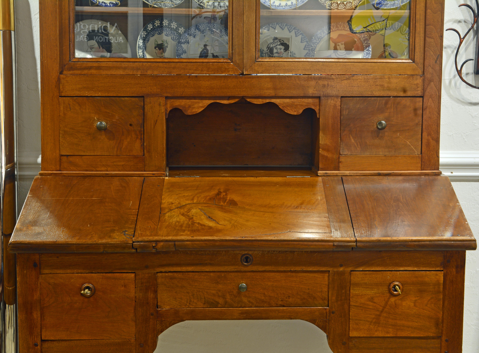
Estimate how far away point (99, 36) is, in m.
1.23
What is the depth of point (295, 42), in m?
1.25
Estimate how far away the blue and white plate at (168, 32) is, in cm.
125.6
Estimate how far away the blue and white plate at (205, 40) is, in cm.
124.5
